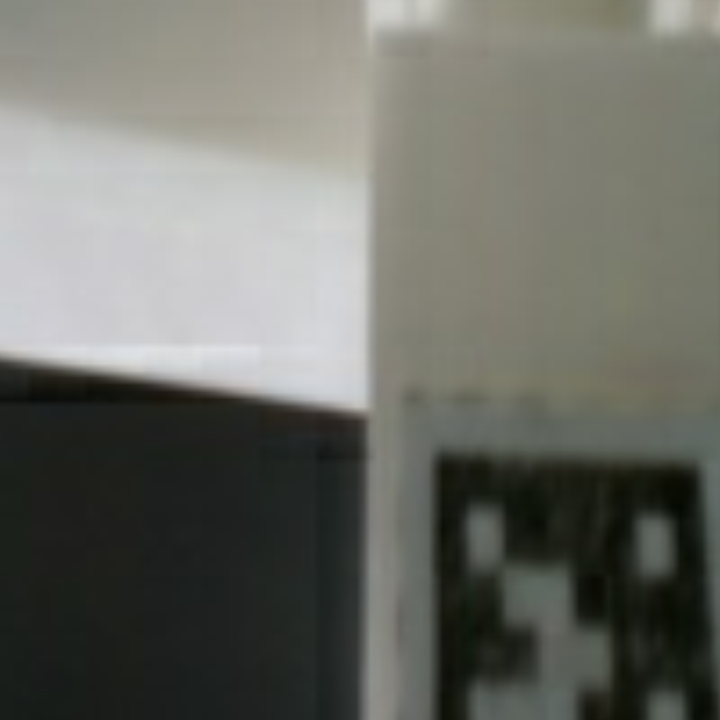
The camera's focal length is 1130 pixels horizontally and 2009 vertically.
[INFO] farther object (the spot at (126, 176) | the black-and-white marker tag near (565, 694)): The spot at (126, 176)
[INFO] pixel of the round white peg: Can't see any round white peg
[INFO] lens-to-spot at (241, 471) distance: 210 millimetres
